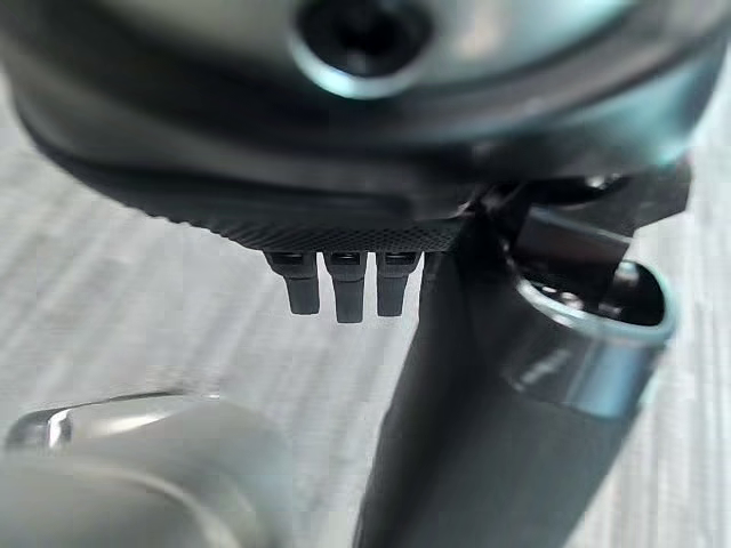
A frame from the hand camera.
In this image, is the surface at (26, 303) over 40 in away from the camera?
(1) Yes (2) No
2

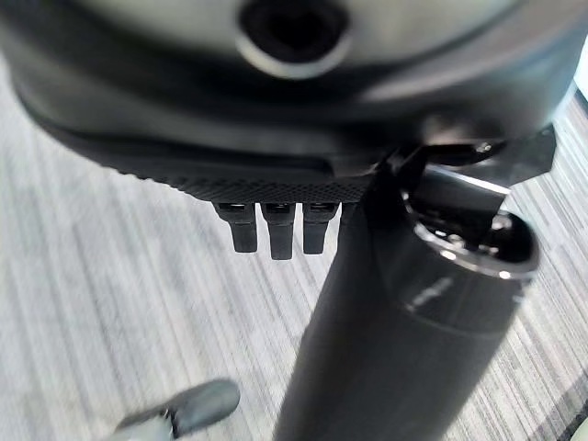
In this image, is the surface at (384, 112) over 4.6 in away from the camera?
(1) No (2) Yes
1

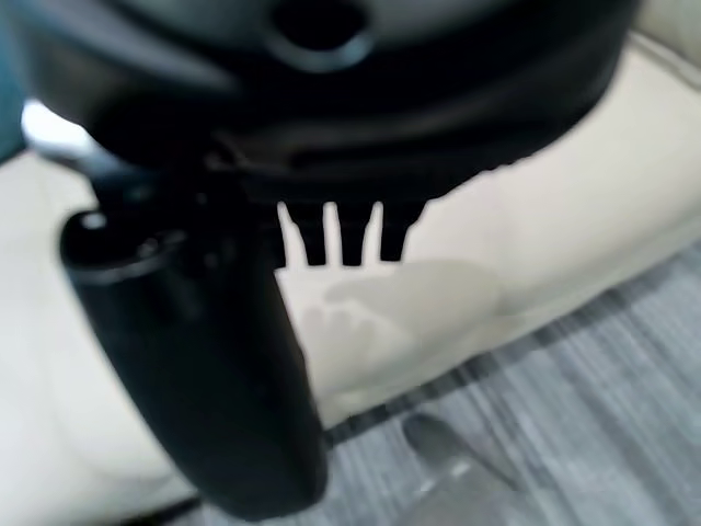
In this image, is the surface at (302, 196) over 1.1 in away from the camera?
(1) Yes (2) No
1

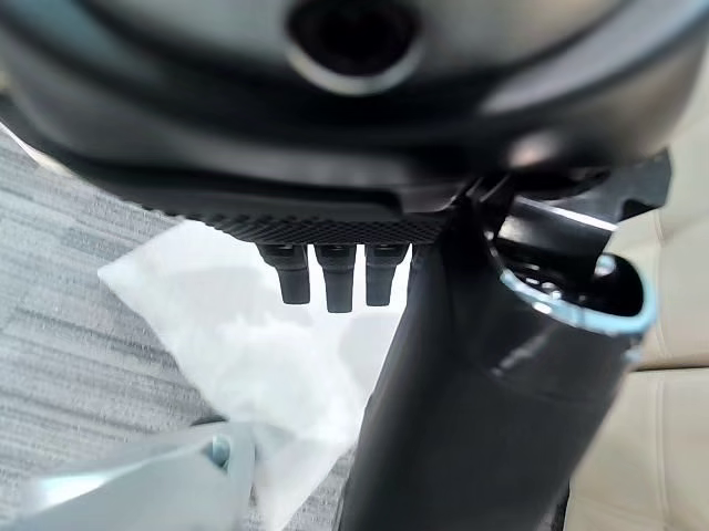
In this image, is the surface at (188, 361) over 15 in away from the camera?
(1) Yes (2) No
1

